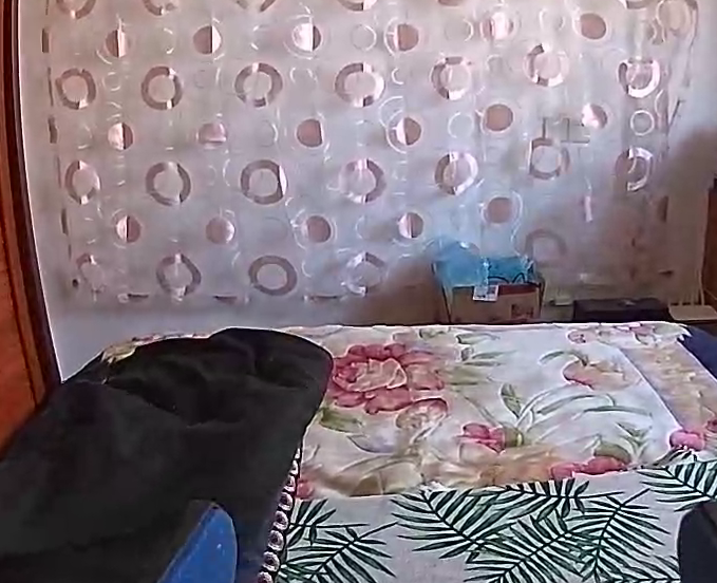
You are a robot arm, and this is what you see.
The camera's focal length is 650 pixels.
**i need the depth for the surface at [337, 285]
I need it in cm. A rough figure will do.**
about 220 cm

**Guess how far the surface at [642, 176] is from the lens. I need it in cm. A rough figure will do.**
about 210 cm

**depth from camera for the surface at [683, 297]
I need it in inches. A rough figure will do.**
about 87 in

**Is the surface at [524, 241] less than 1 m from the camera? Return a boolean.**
false

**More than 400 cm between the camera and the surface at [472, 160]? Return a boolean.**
false

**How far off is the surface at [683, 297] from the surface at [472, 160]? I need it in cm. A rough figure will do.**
about 95 cm

